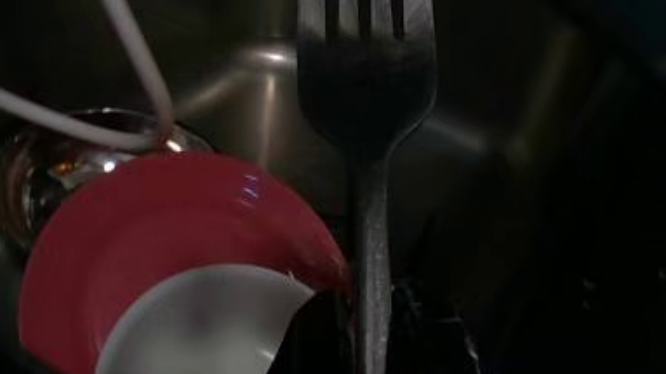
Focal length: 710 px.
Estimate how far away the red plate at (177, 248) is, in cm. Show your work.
Physical size ≈ 18.8 cm
Opposite edges: (20, 307), (303, 201)
Size in pixels = √((303 - 20)² + (307 - 201)²) = 302 px
Depth = focal length × physical size / size in pixels = 710 × 18.8 / 302 = 44.2 cm
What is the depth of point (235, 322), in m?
0.427
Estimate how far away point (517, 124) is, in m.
0.595
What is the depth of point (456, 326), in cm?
9.0
